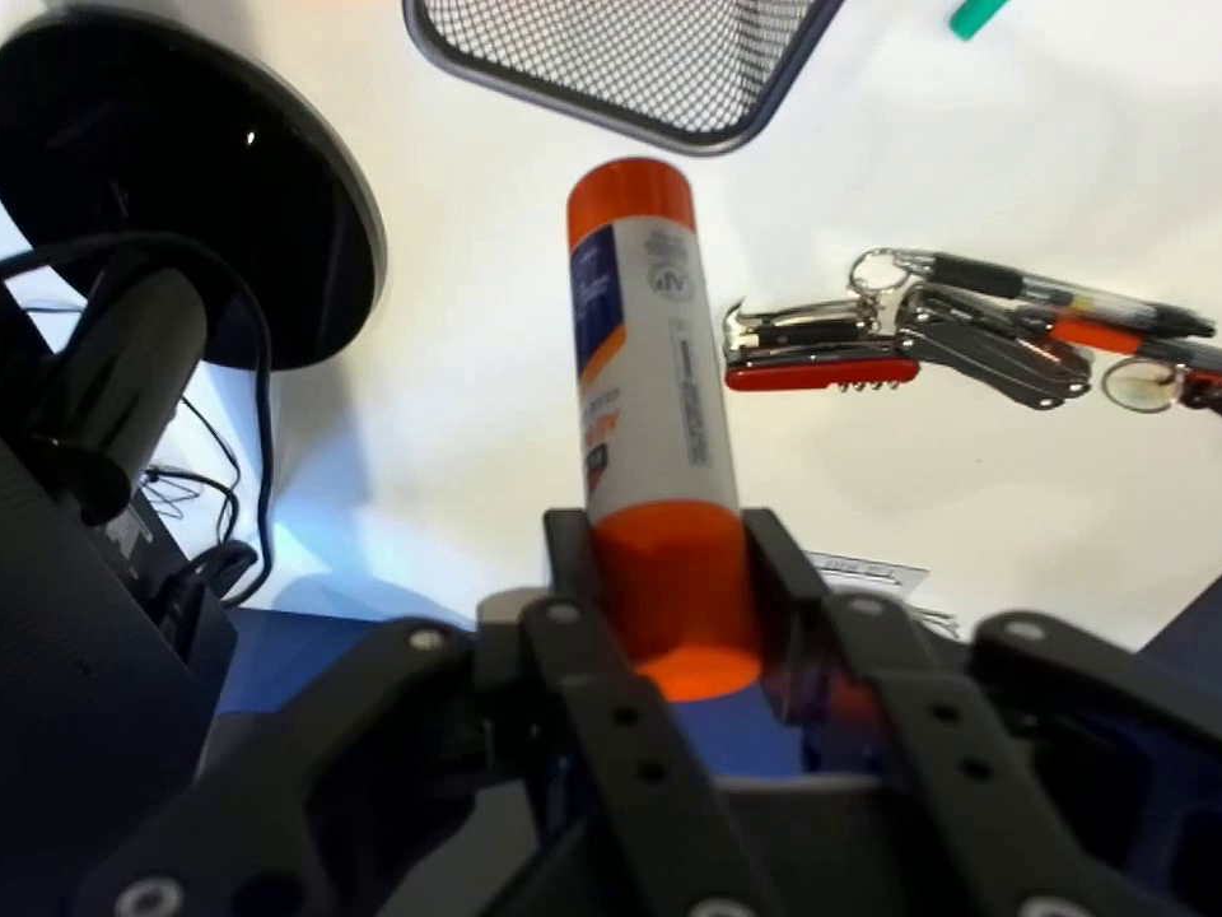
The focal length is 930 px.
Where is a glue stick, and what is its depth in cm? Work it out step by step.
Pixel: (657, 357)
Edge pixels: (582, 439), (727, 421)
Size in the image = sqrt((727 - 582)**2 + (439 - 421)**2) = 146 px
Physical size ~ 2.6 cm
Distance from the camera = focal length * physical size / size in the image = 930 * 2.6 / 146 = 16.6 cm
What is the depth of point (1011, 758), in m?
0.091
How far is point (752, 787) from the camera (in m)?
0.096
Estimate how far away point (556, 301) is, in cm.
46.3
